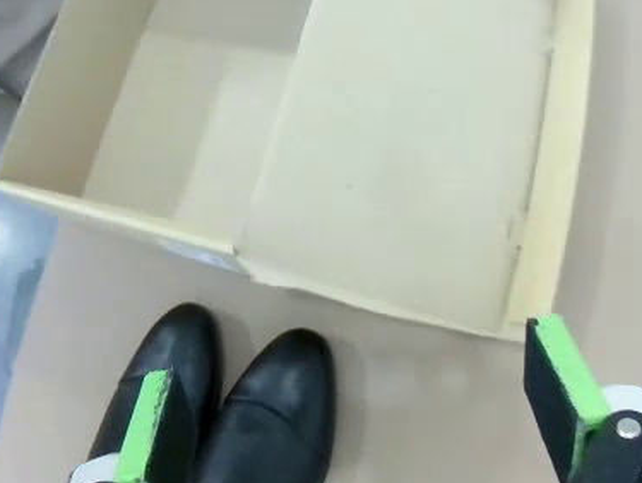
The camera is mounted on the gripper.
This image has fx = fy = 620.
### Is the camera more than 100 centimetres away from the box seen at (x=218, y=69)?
no

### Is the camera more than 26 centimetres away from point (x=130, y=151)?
yes

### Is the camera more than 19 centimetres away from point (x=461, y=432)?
yes

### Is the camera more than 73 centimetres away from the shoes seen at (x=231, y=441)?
no

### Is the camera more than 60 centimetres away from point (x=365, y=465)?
no

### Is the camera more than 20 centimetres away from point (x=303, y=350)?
yes

